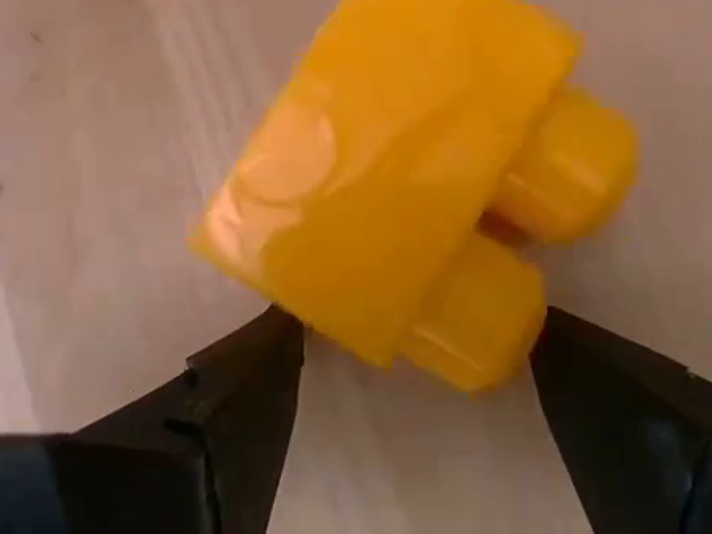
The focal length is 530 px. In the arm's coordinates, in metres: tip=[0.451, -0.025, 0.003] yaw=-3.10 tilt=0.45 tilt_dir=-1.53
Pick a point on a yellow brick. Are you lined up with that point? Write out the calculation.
Yellow brick: at (383, 196)
Spot straight below the gripper: (418, 339)
Gap right in the picture ≈ -0.008 m
Gap up in the picture ≈ 0.024 m
Picture right, in the arm's axes = (cos(yaw), sin(yaw)) = (cos(-3.10), sin(-3.10)) = (-0.999, -0.042)
Picture up, in the arm's axes = (-sin(yaw), cos(yaw)) = (0.042, -0.999)
Move = gap right × picture right + gap up × picture up = -0.008 × (-0.999, -0.042) + 0.024 × (0.042, -0.999) = (0.009, -0.024) m
New position = tip + move = (0.451, -0.025) + (0.009, -0.024) = (0.460, -0.049) m
Length of the move = √(0.009² + (-0.024)²) = 0.026 m
Lined up (within 0.02 m)? 0.026 ≥ 0.02, so no
